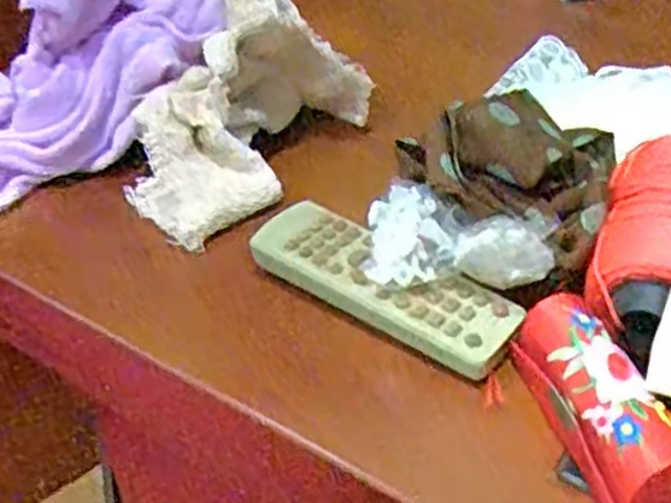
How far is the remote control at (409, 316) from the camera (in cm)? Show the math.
Opposite edges: (262, 225), (504, 353)
Actual size parallel to the image plane ≈ 11.5 cm
Size in the image = sqrt((504 - 262)^2 + (353 - 225)^2) = 274 px
Focal length ≈ 860 px
Distance from the camera = focal length * actual size / size in the image = 860 * 11.5 / 274 = 36.1 cm
